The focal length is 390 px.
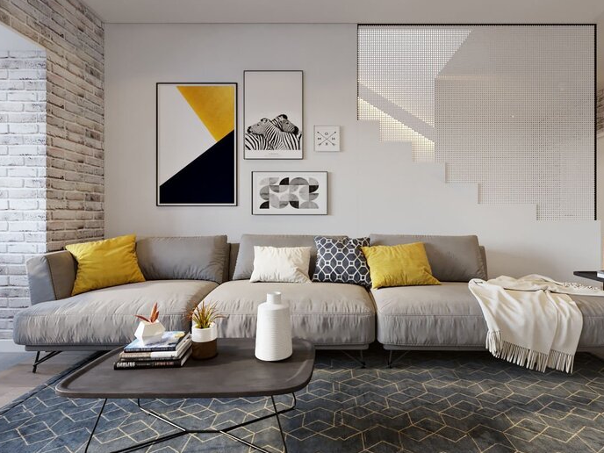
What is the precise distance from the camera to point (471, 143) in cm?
363

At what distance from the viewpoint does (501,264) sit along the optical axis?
3.62 meters

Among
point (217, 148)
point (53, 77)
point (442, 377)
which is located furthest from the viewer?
point (217, 148)

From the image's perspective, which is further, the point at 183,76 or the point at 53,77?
the point at 183,76

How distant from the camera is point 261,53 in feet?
12.3

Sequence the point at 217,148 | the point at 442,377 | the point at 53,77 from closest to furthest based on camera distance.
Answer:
1. the point at 442,377
2. the point at 53,77
3. the point at 217,148

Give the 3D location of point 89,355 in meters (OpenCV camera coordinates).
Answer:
(-1.58, 0.96, 3.04)

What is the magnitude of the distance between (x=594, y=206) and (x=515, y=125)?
1094 millimetres

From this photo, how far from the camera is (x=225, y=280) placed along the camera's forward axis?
11.3 feet

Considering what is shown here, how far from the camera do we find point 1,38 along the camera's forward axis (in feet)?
9.58

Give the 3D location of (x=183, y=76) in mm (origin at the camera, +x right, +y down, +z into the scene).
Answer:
(-1138, -1462, 3809)

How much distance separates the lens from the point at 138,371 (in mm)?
1748

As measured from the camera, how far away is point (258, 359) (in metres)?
1.83

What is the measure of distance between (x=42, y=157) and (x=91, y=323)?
1.46m

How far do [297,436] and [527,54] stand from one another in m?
3.87

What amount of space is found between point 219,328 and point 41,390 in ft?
3.48

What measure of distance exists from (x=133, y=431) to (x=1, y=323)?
1.98 metres

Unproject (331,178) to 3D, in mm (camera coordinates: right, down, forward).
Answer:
(294, -468, 3729)

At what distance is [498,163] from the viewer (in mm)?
3620

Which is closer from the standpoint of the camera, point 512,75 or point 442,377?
point 442,377

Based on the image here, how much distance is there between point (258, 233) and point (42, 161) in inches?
71.9

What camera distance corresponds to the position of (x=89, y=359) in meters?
2.93
